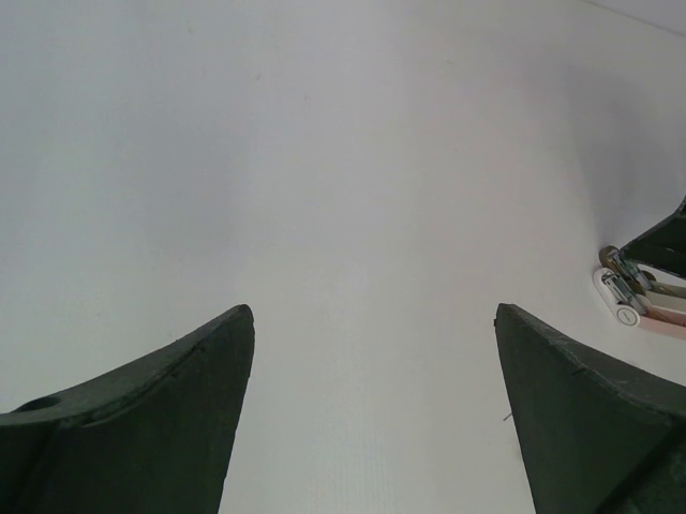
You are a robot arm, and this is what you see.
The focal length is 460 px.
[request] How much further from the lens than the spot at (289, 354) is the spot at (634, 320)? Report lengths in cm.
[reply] Approx. 10.0 cm.
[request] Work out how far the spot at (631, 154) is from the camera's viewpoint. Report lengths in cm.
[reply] Approx. 55.7 cm.
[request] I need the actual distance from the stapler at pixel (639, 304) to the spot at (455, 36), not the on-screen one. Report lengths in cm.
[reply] Approx. 36.3 cm.
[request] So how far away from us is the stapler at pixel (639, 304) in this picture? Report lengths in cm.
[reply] Approx. 45.6 cm.
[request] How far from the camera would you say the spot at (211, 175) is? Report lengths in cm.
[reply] Approx. 39.4 cm.
